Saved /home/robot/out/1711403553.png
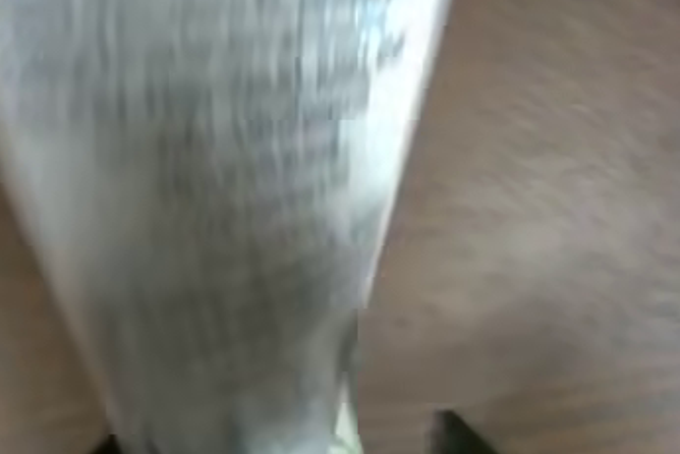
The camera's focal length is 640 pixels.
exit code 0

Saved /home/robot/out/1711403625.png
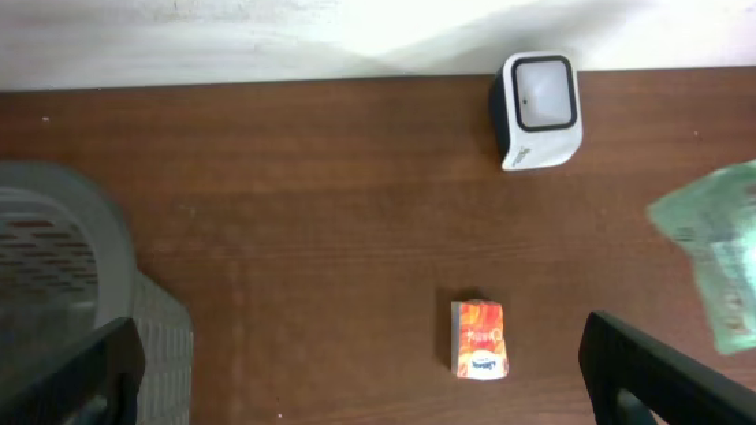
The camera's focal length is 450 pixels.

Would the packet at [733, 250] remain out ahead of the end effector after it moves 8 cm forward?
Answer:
yep
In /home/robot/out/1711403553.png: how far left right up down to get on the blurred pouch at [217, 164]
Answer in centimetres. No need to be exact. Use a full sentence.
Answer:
The lateral and vertical move bringing the gripper in line with the blurred pouch at [217, 164] is 1 cm to the left and 4 cm up.
